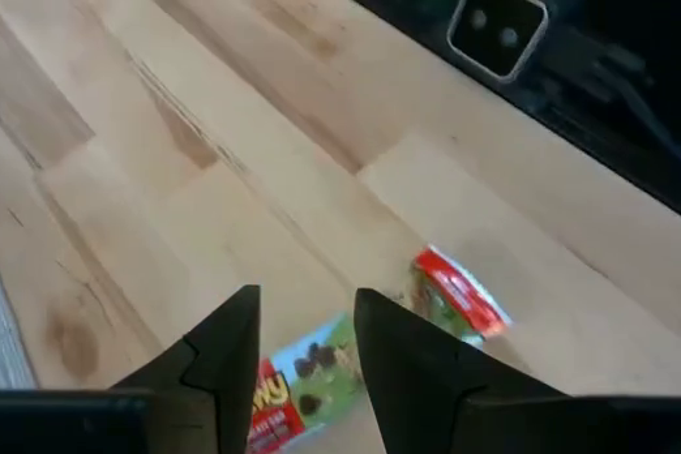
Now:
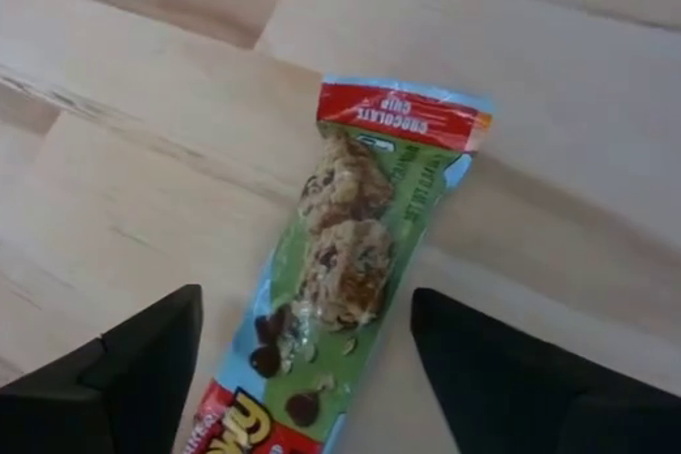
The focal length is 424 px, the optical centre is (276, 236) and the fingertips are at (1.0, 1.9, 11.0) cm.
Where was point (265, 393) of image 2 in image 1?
[294, 383]
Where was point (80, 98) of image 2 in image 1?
[234, 157]
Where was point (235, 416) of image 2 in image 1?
[269, 383]
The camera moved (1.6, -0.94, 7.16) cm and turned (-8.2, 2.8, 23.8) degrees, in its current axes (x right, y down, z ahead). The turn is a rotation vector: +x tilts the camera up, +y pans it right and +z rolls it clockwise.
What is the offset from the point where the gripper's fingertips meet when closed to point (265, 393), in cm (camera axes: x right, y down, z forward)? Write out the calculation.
In image 1: (294, 383)
Lens distortion: small
Without the rotation = (294, 383) rotated by (8.2, -2.8, -23.8) degrees = (317, 304)
Disparity in y = 304 - 393 = -89 px
Pixels from centre = 304 - 236 = 68 px
Depth = (focal length * move down - pixels from centre * move ahead) / disparity = (424 * (-0.94) - 68 * 7.16) / (-89) = (-398.56 - 486.88) / (-89) = -885.44 / (-89) = 9.9 cm
Right of the camera = (x - centre x) * depth / focal length = (265 - 276) * 9.9 / 424 = -0.3 cm
Down from the camera = (y - centre y) * depth / focal length = (393 - 236) * 9.9 / 424 = 3.7 cm
From the fingertips = (right, down, depth) - fingertips = (-0.3, 3.7, 9.9) - (1.0, 1.9, 11.0) = (-1.3, 1.8, -1.1) cm
Between the fingers? maybe
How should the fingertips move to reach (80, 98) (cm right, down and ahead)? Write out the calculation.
In image 1: (234, 157)
Lens distortion: small
Without the rotation = (234, 157) rotated by (8.2, -2.8, -23.8) degrees = (169, 122)
Disparity in x = 169 - 80 = 89 px
Pixels from centre = 169 - 276 = -107 px
Depth = (focal length * move right - pixels from centre * move ahead) / disparity = (424 * 1.6 - (-107) * 7.16) / 89 = (678.4 - (-766.12)) / 89 = 1444.52 / 89 = 16.2 cm
Right of the camera = (x - centre x) * depth / focal length = (80 - 276) * 16.2 / 424 = -7.5 cm
Down from the camera = (y - centre y) * depth / focal length = (98 - 236) * 16.2 / 424 = -5.3 cm
From the fingertips = (right, down, depth) - fingertips = (-7.5, -5.3, 16.2) - (1.0, 1.9, 11.0) = (-8.5, -7.2, 5.2) cm
Between the fingers? no
